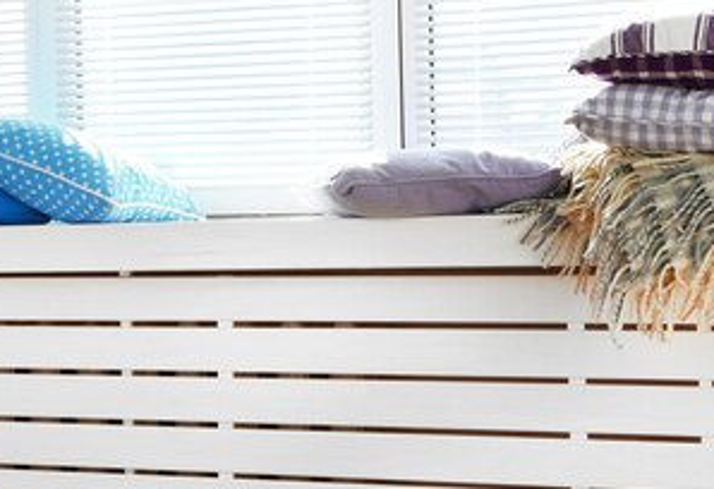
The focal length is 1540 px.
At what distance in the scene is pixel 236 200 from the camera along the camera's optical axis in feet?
8.89

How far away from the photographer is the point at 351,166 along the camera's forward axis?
2.18 metres

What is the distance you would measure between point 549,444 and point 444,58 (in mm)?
804

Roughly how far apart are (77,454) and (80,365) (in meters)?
0.13

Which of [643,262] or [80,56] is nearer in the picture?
[643,262]

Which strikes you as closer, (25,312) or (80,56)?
(25,312)

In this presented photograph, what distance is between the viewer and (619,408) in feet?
6.87

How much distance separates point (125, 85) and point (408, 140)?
531mm

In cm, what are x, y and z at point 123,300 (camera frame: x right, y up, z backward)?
(-35, -8, -229)

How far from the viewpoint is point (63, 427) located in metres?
2.32

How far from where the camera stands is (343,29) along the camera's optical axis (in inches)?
106

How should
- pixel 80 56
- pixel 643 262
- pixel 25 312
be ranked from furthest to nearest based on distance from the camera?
pixel 80 56 → pixel 25 312 → pixel 643 262

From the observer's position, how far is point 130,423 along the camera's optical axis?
229 centimetres

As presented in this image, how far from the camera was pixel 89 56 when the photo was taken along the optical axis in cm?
279

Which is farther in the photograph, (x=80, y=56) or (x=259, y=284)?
(x=80, y=56)

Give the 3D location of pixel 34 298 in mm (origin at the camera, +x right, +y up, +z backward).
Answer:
(-489, -83, -2328)

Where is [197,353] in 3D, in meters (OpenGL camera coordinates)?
(-0.23, -0.16, -2.26)

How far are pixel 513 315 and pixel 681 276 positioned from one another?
0.27 meters

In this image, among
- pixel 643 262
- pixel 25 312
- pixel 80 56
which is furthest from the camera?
pixel 80 56

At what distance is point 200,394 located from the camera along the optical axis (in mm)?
2255

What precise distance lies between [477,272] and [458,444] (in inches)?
9.4

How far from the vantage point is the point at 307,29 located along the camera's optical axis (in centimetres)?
270

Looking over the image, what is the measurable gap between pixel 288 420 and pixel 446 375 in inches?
9.4
